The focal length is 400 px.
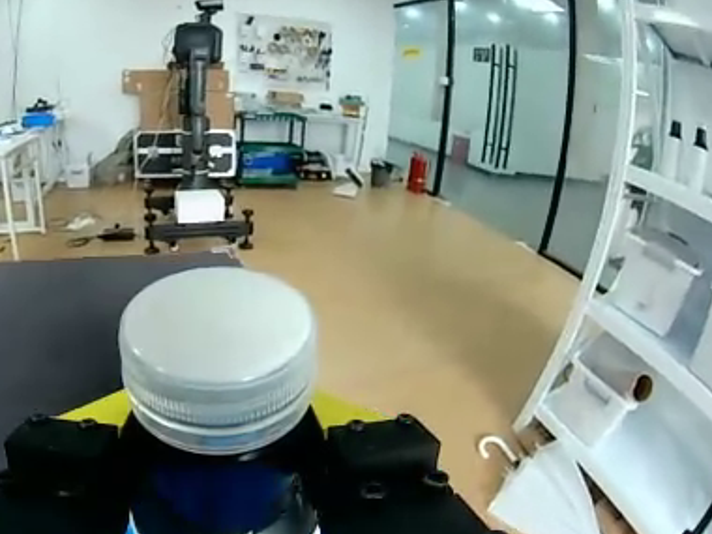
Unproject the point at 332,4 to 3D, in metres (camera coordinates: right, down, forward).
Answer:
(-0.072, -3.040, 3.931)

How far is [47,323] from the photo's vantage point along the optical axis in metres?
0.353

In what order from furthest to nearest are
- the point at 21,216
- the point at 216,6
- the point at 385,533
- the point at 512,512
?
the point at 21,216 > the point at 216,6 > the point at 512,512 > the point at 385,533

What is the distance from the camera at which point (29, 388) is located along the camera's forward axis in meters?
0.263

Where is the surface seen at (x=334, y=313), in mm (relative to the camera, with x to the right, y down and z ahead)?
(-104, 233, 1981)

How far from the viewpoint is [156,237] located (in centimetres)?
213.5

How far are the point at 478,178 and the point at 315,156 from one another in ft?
6.008

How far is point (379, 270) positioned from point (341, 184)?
76.24 inches

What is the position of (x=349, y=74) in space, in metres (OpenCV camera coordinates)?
(0.031, -2.302, 4.408)

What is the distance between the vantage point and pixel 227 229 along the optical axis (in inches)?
91.38

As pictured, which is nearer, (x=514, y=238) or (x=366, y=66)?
(x=514, y=238)

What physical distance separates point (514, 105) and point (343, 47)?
2172 millimetres

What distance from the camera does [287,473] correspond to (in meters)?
0.094

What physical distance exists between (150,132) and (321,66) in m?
2.166

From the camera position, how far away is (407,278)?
8.047 ft

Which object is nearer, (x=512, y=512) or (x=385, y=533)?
(x=385, y=533)

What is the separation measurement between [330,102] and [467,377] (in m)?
3.759

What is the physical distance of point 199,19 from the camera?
1.973 metres

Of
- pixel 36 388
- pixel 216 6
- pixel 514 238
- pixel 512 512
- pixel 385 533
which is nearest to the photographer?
pixel 385 533

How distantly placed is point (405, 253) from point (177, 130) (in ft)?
7.501

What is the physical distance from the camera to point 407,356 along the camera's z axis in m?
1.749

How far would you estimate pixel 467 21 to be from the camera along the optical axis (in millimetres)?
3489
